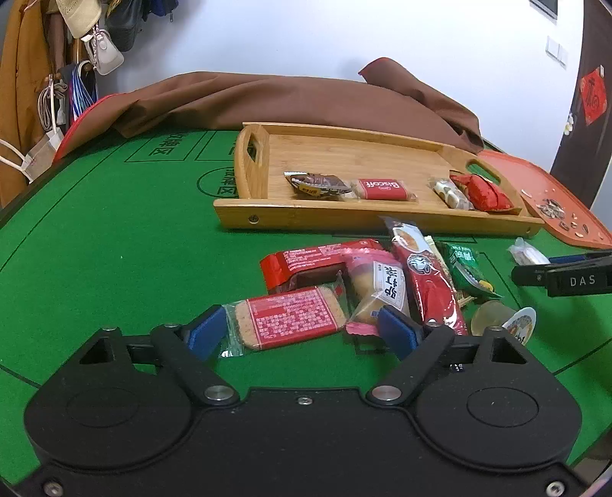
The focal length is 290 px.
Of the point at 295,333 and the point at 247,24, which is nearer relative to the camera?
the point at 295,333

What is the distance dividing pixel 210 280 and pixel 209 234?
5.3 centimetres

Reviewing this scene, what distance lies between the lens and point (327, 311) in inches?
6.61

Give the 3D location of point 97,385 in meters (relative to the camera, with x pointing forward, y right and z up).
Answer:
(0.051, -0.053, -0.037)

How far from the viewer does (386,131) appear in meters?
0.463

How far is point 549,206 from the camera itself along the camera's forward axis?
0.369 metres

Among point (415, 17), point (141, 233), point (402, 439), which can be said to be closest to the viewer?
point (402, 439)

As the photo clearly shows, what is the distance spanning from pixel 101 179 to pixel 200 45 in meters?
0.778

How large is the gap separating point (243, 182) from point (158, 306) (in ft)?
0.409

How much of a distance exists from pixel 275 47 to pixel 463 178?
0.825 m

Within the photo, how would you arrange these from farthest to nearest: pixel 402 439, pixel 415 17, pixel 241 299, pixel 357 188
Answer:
1. pixel 415 17
2. pixel 357 188
3. pixel 241 299
4. pixel 402 439

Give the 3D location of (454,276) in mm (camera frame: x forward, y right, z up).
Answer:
(192, 112, -27)

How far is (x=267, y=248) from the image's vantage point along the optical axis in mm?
222

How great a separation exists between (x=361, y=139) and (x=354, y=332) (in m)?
0.365

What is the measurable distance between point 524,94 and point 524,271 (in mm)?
1241

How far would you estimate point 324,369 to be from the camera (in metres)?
0.145

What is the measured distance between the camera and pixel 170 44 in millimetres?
755

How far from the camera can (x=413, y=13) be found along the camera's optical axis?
717mm

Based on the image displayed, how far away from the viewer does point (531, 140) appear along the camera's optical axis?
3.266ft

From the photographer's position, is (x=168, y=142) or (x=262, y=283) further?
(x=168, y=142)

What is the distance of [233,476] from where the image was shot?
35 mm

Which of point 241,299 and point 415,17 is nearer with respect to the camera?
point 241,299

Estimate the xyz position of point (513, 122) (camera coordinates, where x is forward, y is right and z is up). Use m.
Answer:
(0.955, 0.943, 0.535)
